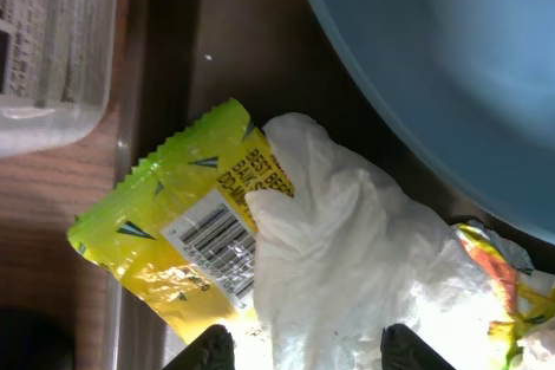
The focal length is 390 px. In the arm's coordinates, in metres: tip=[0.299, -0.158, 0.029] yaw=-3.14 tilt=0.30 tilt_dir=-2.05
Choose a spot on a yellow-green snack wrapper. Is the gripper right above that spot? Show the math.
Yellow-green snack wrapper: at (177, 220)
Spot straight below the gripper: (300, 344)
Error right in the picture ~ -0.030 m
Error up in the picture ~ 0.030 m
Picture right, in the arm's axes = (cos(yaw), sin(yaw)) = (cos(-3.14), sin(-3.14)) = (-1.000, -0.002)
Picture up, in the arm's axes = (-sin(yaw), cos(yaw)) = (0.002, -1.000)
Move = error right * picture right + error up * picture up = -0.030 * (-1.000, -0.002) + 0.030 * (0.002, -1.000) = (0.030, -0.030) m
New position = tip + move = (0.299, -0.158) + (0.030, -0.030) = (0.329, -0.188) m
Length of the move = sqrt(0.030**2 + (-0.030)**2) = 0.042 m
Lined up (within 0.02 m)? 0.042 >= 0.02, so no
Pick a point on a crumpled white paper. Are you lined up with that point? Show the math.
Crumpled white paper: at (337, 255)
Spot straight below the gripper: (300, 344)
Error right in the picture ~ 0.009 m
Error up in the picture ~ 0.022 m
Picture right, in the arm's axes = (cos(yaw), sin(yaw)) = (cos(-3.14), sin(-3.14)) = (-1.000, -0.002)
Picture up, in the arm's axes = (-sin(yaw), cos(yaw)) = (0.002, -1.000)
Move = error right * picture right + error up * picture up = 0.009 * (-1.000, -0.002) + 0.022 * (0.002, -1.000) = (-0.009, -0.022) m
New position = tip + move = (0.299, -0.158) + (-0.009, -0.022) = (0.290, -0.180) m
Length of the move = sqrt((-0.009)**2 + (-0.022)**2) = 0.024 m
Lined up (within 0.02 m)? 0.024 >= 0.02, so no
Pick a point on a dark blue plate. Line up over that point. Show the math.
Dark blue plate: at (514, 103)
Spot straight below the gripper: (300, 344)
Error right in the picture ~ 0.073 m
Error up in the picture ~ 0.062 m
Picture right, in the arm's axes = (cos(yaw), sin(yaw)) = (cos(-3.14), sin(-3.14)) = (-1.000, -0.002)
Picture up, in the arm's axes = (-sin(yaw), cos(yaw)) = (0.002, -1.000)
Move = error right * picture right + error up * picture up = 0.073 * (-1.000, -0.002) + 0.062 * (0.002, -1.000) = (-0.073, -0.062) m
New position = tip + move = (0.299, -0.158) + (-0.073, -0.062) = (0.226, -0.220) m
Length of the move = sqrt((-0.073)**2 + (-0.062)**2) = 0.096 m
Lined up before the move (within 0.02 m)? 0.096 >= 0.02, so no
